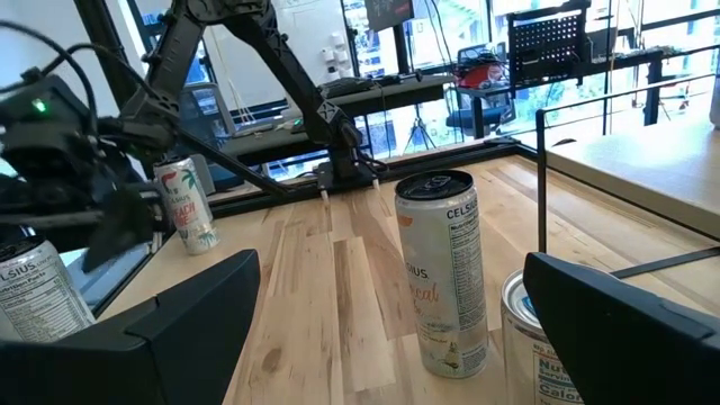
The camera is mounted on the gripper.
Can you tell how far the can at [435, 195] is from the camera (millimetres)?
237 millimetres.
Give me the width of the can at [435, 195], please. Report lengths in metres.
0.051 metres.
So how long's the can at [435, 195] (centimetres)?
16.4 centimetres.
